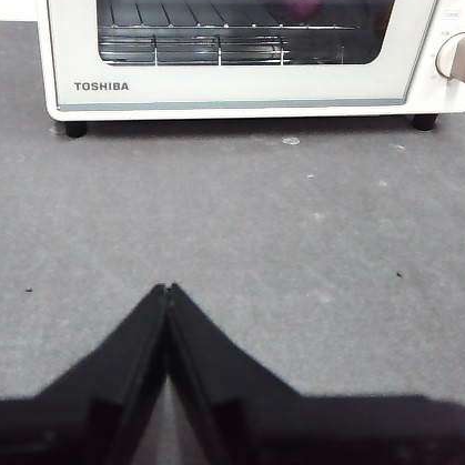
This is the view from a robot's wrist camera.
Say whether the oven near (246, 22) is less than 200 millimetres from the pincer tips. Return JSON.
=> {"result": false}
